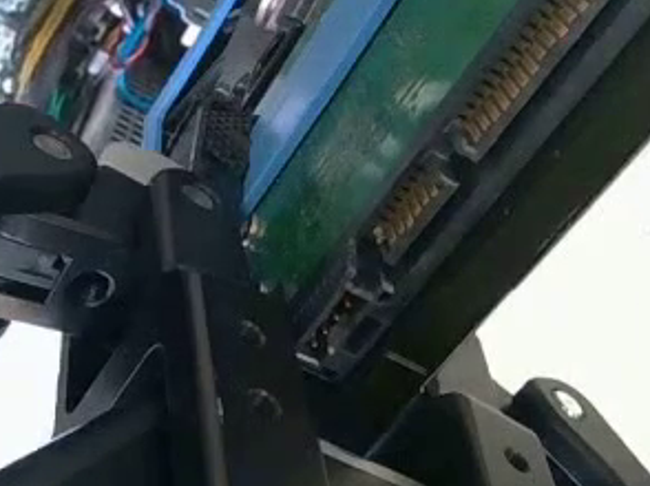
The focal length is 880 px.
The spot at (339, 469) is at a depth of 3.6 in.
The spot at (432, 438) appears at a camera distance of 4.1 in.
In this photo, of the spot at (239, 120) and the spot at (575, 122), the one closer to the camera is the spot at (575, 122).
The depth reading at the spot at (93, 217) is 4.1 in.
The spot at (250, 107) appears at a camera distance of 6.0 in.
